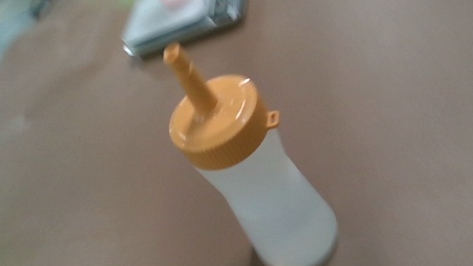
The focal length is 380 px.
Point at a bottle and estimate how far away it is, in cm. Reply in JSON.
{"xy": [222, 126], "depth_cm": 18.2}
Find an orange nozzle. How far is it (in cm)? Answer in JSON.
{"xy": [196, 88], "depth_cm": 17.5}
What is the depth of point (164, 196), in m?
0.400
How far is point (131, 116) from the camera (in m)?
0.519
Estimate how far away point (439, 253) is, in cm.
25.7
